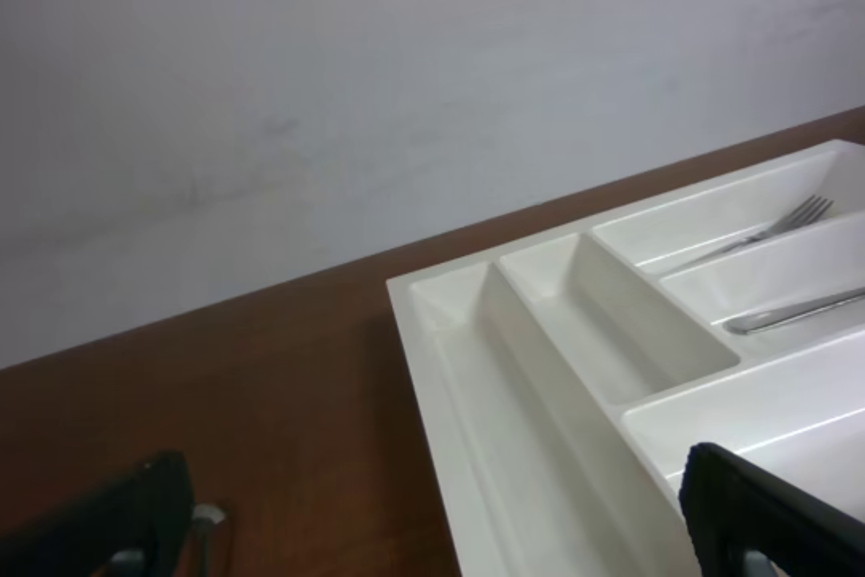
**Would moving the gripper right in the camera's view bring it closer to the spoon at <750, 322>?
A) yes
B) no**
A) yes

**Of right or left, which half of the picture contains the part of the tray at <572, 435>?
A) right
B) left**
A) right

